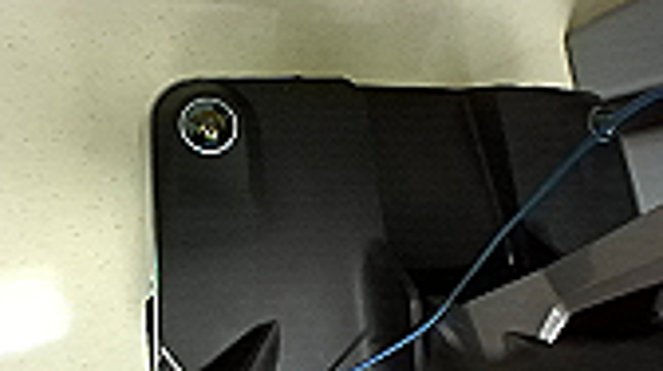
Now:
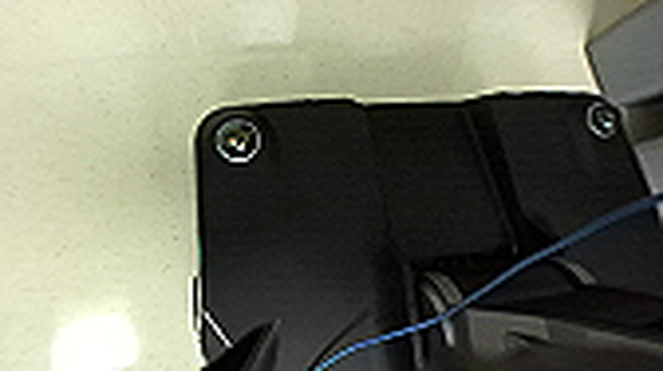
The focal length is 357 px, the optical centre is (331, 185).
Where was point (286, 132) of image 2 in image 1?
[268, 117]
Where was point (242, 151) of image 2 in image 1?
[214, 141]
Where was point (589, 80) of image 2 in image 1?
[565, 71]
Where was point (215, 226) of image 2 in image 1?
[176, 236]
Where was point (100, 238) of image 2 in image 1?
[16, 225]
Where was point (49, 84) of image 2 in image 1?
out of view
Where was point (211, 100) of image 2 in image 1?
[162, 59]
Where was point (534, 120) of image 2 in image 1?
[538, 119]
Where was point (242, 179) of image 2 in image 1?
[213, 175]
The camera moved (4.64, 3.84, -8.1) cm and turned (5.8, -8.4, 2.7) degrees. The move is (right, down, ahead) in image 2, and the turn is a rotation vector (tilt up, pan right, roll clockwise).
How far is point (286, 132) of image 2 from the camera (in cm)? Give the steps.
Same point in image 1: (268, 117)
Lens distortion: small
With the camera's turn undone = (268, 117) rotated by (-5.8, 8.4, -2.7) degrees = (319, 156)
Parallax in x = 319 - 286 = 33 px
Pixels from centre = 319 - 331 = -12 px
Depth = (focal length · move right - pixels from centre · move ahead) / parallax = (357 · 4.64 - (-12) · (-8.1)) / 33 = (1656.48 - 97.2) / 33 = 1559.28 / 33 = 47.3 cm
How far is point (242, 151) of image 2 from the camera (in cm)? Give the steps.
Same point in image 1: (214, 141)
Lens distortion: small
With the camera's turn undone = (214, 141) rotated by (-5.8, 8.4, -2.7) degrees = (269, 182)
Parallax in y = 182 - 151 = 31 px
Pixels from centre = 182 - 185 = -3 px
Depth = (focal length · move down - pixels from centre · move ahead) / parallax = (357 · 3.84 - (-3) · (-8.1)) / 31 = (1370.88 - 24.3) / 31 = 1346.58 / 31 = 43.4 cm
